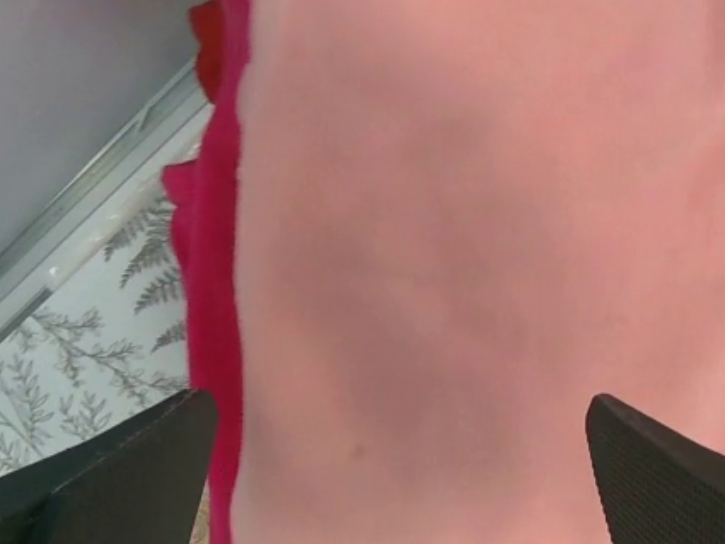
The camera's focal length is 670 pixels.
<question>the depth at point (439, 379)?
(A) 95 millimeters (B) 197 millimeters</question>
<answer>B</answer>
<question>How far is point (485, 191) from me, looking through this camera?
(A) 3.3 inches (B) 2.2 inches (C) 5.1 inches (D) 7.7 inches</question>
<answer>D</answer>
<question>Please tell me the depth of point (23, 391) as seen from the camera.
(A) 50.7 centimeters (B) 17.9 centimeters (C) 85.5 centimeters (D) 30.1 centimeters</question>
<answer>D</answer>
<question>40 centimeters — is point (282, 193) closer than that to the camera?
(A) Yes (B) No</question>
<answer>A</answer>
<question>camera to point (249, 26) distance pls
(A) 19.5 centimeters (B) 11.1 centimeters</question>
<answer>A</answer>
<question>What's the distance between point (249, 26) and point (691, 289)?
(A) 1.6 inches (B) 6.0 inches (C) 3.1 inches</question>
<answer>B</answer>
